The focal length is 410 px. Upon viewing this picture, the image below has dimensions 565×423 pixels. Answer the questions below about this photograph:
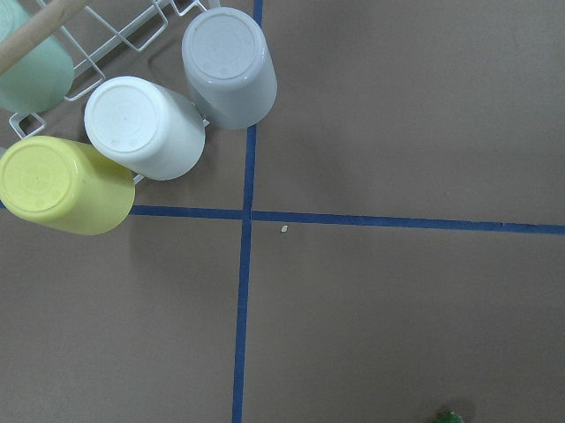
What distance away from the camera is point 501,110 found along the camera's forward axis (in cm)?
43.3

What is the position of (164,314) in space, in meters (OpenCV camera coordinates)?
(-0.119, 0.101, 0.414)

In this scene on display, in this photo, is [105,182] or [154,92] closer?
[154,92]

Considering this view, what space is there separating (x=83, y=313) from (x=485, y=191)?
1.409ft

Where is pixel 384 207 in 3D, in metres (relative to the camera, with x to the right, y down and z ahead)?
(0.105, -0.007, 0.425)

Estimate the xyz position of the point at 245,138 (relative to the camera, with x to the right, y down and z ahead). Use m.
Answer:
(-0.038, -0.078, 0.427)

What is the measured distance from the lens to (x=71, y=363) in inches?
16.13

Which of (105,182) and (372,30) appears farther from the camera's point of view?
(372,30)

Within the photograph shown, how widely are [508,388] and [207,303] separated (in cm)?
31.7

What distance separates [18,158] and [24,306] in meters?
0.217

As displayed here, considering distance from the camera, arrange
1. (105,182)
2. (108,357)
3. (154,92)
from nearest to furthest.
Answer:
(154,92)
(105,182)
(108,357)

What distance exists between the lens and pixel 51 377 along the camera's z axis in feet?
1.340

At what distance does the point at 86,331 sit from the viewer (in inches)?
16.21

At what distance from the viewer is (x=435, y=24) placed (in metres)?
0.437

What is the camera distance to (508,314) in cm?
41.9

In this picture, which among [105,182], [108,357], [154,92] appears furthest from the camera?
[108,357]

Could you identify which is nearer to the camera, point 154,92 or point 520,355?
point 154,92

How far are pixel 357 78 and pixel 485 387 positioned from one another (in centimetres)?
34.3

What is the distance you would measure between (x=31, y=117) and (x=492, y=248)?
495 millimetres

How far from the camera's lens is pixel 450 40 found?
43.6 cm

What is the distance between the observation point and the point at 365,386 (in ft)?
1.355

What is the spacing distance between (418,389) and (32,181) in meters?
0.389

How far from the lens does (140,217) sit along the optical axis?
0.420 metres
